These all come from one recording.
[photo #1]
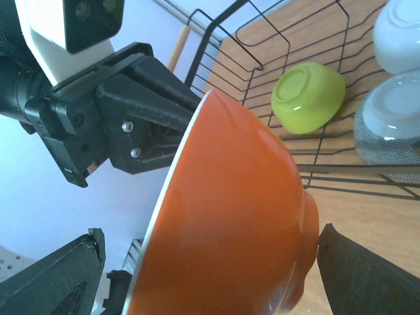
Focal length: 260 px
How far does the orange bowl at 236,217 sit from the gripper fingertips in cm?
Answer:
2.9
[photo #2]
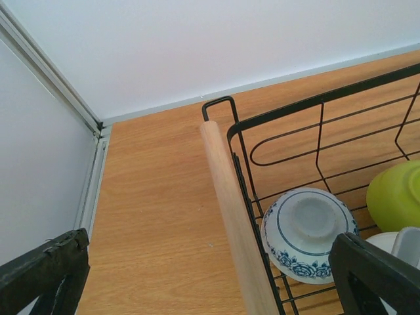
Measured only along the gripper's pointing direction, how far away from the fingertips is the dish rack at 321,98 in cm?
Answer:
22.0
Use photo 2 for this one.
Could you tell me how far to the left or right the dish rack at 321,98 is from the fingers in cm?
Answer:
12.5 to the right
